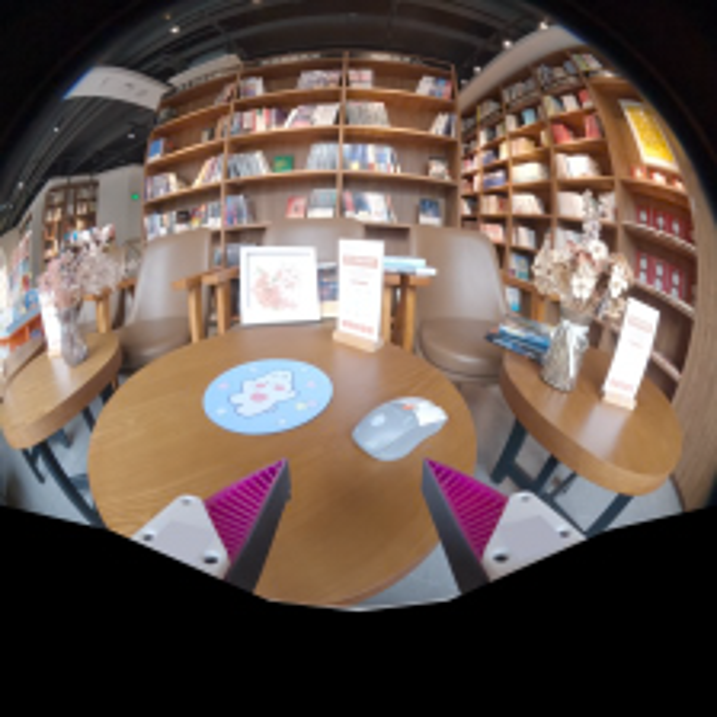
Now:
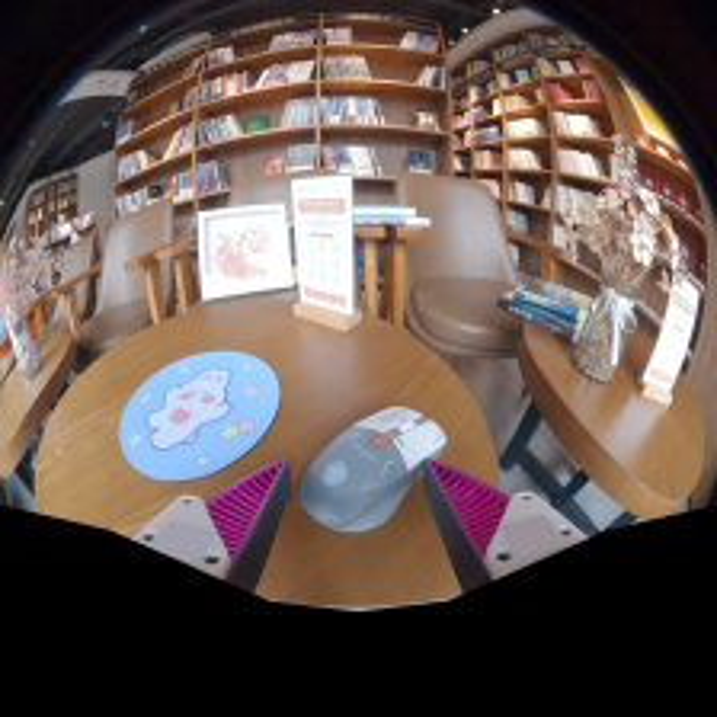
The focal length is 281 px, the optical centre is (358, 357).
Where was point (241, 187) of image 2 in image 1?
[273, 226]
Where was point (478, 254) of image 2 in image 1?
[477, 298]
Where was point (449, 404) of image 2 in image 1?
[444, 397]
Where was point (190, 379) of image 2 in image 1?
[261, 375]
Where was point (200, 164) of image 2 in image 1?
[228, 196]
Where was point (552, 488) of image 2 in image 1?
[538, 495]
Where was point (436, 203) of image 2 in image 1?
[443, 253]
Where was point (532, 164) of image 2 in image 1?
[535, 209]
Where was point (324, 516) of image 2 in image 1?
[370, 446]
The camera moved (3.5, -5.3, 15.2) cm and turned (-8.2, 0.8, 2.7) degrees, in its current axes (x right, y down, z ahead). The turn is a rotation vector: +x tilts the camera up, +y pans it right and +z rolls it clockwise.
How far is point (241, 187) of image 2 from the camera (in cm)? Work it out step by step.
In image 1: (273, 226)
Lens distortion: too large to triangulate
Depth by eye ≈ 84.9 cm
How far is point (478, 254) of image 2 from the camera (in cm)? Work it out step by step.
In image 1: (477, 298)
Lens distortion: too large to triangulate
Depth by eye ≈ 97.1 cm
